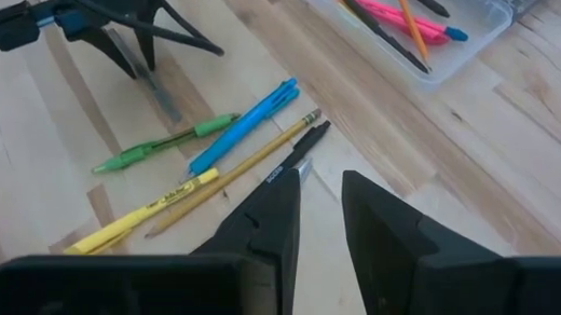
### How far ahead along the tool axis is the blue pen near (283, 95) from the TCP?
23.7 centimetres

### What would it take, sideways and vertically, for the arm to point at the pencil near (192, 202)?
Left: 9.2 centimetres, then down: 11.5 centimetres

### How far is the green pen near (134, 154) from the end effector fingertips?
26.0 centimetres

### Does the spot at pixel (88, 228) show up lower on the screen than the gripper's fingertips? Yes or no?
Yes

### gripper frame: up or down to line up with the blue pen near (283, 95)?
Down

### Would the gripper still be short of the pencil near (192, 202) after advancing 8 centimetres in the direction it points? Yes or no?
Yes

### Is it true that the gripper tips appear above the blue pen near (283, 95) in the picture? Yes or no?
No

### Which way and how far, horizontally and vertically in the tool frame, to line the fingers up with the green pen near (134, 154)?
Left: 15.1 centimetres, then down: 8.4 centimetres

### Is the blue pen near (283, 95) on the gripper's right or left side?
Left

